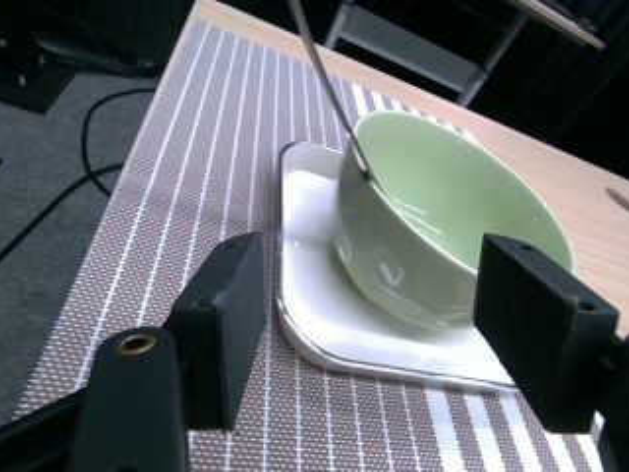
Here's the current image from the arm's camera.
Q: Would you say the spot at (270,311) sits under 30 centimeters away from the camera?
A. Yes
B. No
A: A
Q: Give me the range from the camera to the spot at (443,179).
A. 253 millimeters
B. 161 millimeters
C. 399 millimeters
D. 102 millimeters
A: A
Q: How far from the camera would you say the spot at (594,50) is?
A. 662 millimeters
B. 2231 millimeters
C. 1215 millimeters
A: B
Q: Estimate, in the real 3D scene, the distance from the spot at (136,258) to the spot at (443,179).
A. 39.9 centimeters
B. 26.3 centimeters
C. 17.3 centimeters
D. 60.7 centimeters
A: C
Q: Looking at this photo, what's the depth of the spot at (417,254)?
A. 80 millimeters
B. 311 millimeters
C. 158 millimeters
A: C
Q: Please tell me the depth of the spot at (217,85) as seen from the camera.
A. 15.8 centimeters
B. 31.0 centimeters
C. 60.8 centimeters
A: B
